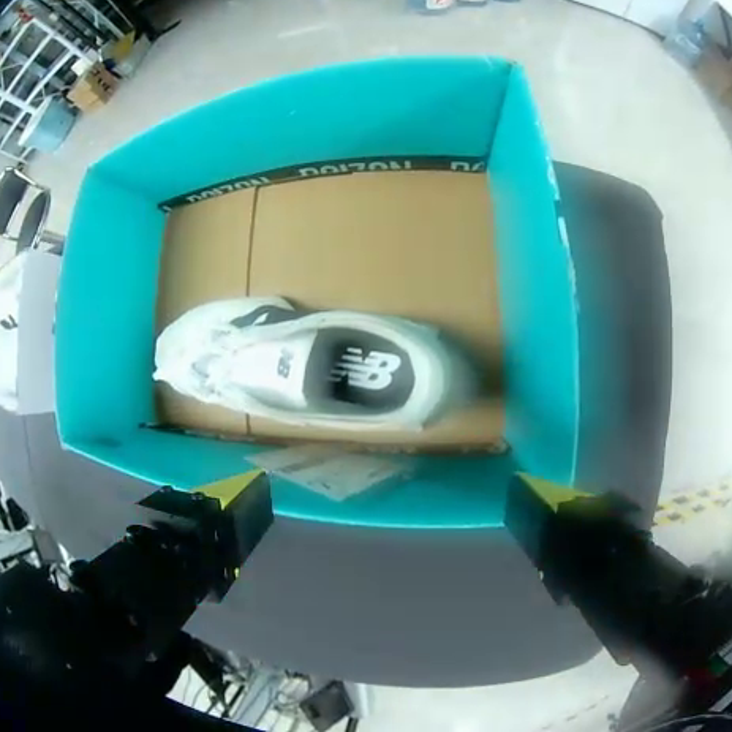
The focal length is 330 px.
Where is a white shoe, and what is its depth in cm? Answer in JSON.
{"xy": [343, 369], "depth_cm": 25.9}
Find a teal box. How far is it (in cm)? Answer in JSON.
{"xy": [465, 108], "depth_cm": 20.1}
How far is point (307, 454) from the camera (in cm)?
26.8
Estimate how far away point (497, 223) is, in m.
0.281
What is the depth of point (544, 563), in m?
0.076
